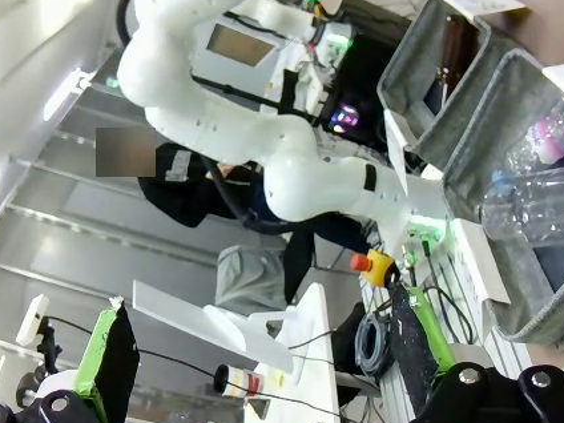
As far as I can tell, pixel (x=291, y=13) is 1.54 m from the camera.
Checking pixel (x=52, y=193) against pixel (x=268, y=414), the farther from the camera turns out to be pixel (x=52, y=193).
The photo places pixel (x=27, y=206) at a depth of 3.20 m.
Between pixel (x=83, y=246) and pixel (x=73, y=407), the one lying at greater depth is pixel (x=83, y=246).
